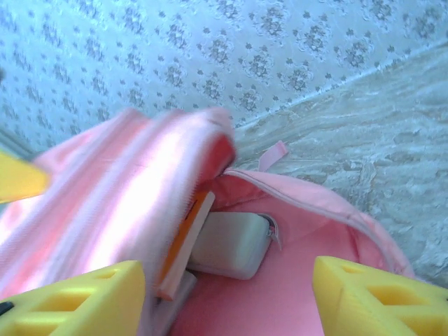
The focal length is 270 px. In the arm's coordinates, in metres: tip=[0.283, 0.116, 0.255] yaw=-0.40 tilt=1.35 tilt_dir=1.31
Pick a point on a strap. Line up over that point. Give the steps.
Strap: pixel (274, 153)
Spot straight below the gripper: below the picture
Error right in the picture ≈ -0.037 m
Error up in the picture ≈ 0.357 m
Picture right, in the arm's axes = (cos(yaw), sin(yaw)) = (cos(-0.40), sin(-0.40)) = (0.921, -0.389)
Picture up, in the arm's axes = (-sin(yaw), cos(yaw)) = (0.389, 0.921)
Move = error right × picture right + error up × picture up = -0.037 × (0.921, -0.389) + 0.357 × (0.389, 0.921) = (0.105, 0.343) m
Target = tip + move = (0.283, 0.116) + (0.105, 0.343) = (0.388, 0.459) m
Length of the move = √(0.105² + 0.343²) = 0.359 m
Lined up already (within 0.02 m)? 0.359 ≥ 0.02, so no
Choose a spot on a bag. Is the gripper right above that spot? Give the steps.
Bag: pixel (127, 176)
Spot straight below the gripper: below the picture
Error right in the picture ≈ -0.063 m
Error up in the picture ≈ 0.074 m
Picture right, in the arm's axes = (cos(yaw), sin(yaw)) = (cos(-0.40), sin(-0.40)) = (0.921, -0.389)
Picture up, in the arm's axes = (-sin(yaw), cos(yaw)) = (0.389, 0.921)
Move = error right × picture right + error up × picture up = -0.063 × (0.921, -0.389) + 0.074 × (0.389, 0.921) = (-0.029, 0.093) m
Target = tip + move = (0.283, 0.116) + (-0.029, 0.093) = (0.254, 0.209) m
Length of the move = √((-0.029)² + 0.093²) = 0.097 m
Lined up (within 0.02 m)? 0.097 ≥ 0.02, so no
